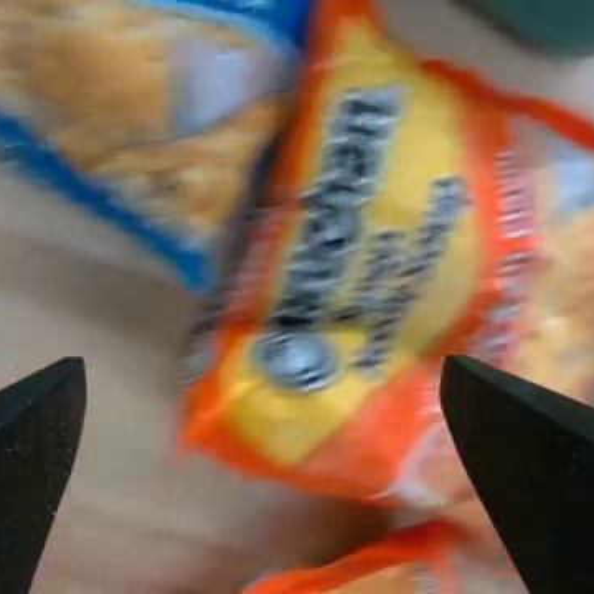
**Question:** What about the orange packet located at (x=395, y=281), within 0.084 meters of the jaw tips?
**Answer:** yes

